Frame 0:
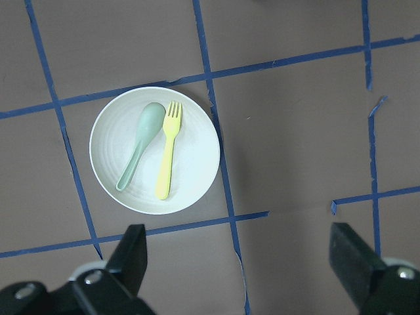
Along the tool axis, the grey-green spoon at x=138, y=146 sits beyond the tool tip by 319 mm.
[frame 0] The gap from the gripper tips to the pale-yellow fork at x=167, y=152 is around 335 mm.
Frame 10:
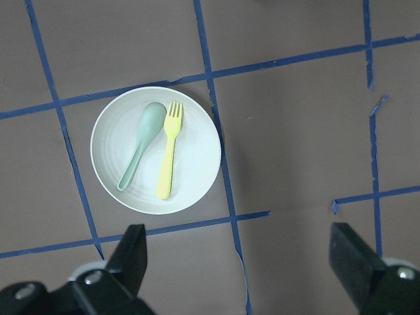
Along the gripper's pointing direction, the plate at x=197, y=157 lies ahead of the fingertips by 331 mm.
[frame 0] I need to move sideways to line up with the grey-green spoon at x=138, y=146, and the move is 138 mm left.
